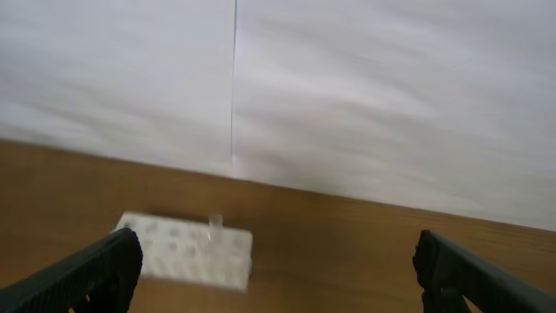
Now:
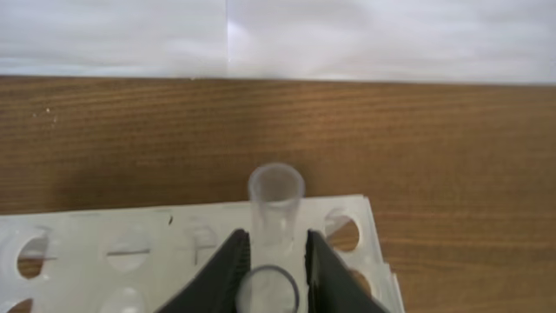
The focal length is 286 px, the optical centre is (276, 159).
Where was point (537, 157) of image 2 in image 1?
[383, 246]
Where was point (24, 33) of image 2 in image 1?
[149, 149]
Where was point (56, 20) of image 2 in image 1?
[163, 147]
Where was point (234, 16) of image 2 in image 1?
[234, 155]
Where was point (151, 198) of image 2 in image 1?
hidden
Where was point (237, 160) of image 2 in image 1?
[223, 218]
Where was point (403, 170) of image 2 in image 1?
[303, 238]
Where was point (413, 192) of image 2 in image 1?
[304, 250]
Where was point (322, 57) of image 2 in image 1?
[275, 176]
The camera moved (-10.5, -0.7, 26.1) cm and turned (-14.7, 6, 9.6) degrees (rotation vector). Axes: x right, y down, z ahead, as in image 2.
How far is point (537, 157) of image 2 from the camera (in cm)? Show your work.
Match in image 1: (383, 246)
Lens distortion: small
Corrected for the turn = (383, 246) rotated by (14.7, -6, -9.6) degrees = (353, 154)
Parallax in x = 353 - 537 = -184 px
Pixels from centre = 353 - 276 = 77 px
Depth = (focal length * move right - pixels from centre * move ahead) / parallax = (286 * (-10.5) - 77 * 26.1) / (-184) = (-3003 - 2009.7) / (-184) = -5012.7 / (-184) = 27.2 cm
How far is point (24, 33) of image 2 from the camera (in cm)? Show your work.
Match in image 1: (149, 149)
Lens distortion: small
Corrected for the turn = (149, 149) rotated by (14.7, -6, -9.6) degrees = (100, 97)
Parallax in x = 100 - 24 = 76 px
Pixels from centre = 100 - 276 = -176 px
Depth = (focal length * move right - pixels from centre * move ahead) / parallax = (286 * (-10.5) - (-176) * 26.1) / 76 = (-3003 - (-4593.6)) / 76 = 1590.6 / 76 = 20.9 cm
